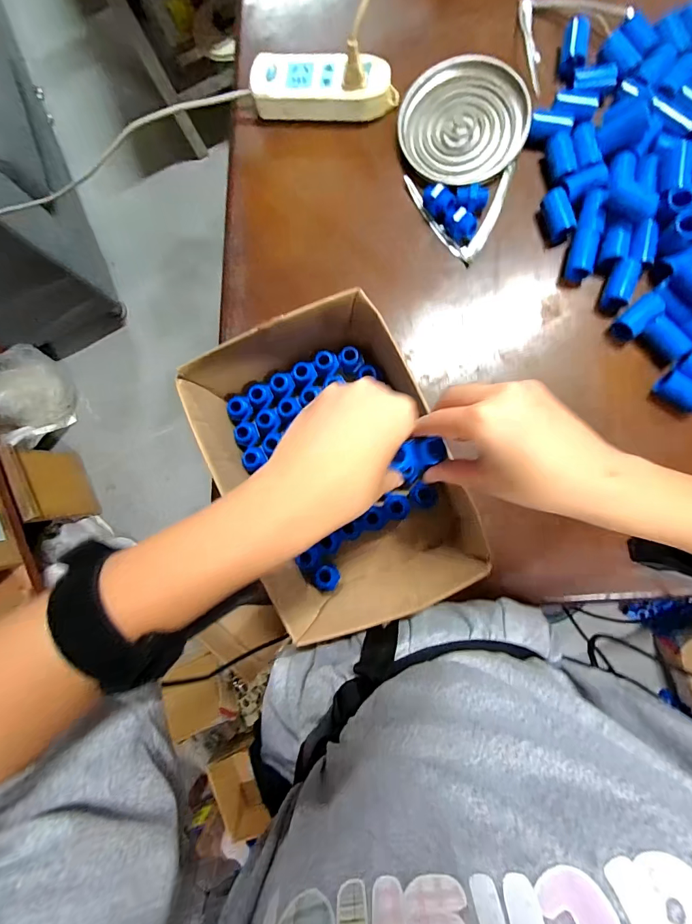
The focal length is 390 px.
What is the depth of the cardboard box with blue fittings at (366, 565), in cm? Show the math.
Opposite edges: (263, 323), (400, 617)
Real span: about 33.4 cm
Span in the image = sqrt((400 - 263)^2 + (617 - 323)^2) = 324 px
Depth = focal length * real span / span in the image = 390 * 33.4 / 324 = 40.2 cm
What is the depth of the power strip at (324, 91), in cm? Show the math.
Opposite edges: (249, 87), (395, 88)
Real span: about 17.6 cm
Span in the image = sqrt((395 - 249)^2 + (88 - 87)^2) = 146 px
Depth = focal length * real span / span in the image = 390 * 17.6 / 146 = 47.0 cm
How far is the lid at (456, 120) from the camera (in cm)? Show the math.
Opposite edges: (397, 120), (531, 120)
Real span: about 15.6 cm
Span in the image = 531 - 397 = 134 px
Depth = focal length * real span / span in the image = 390 * 15.6 / 134 = 45.4 cm
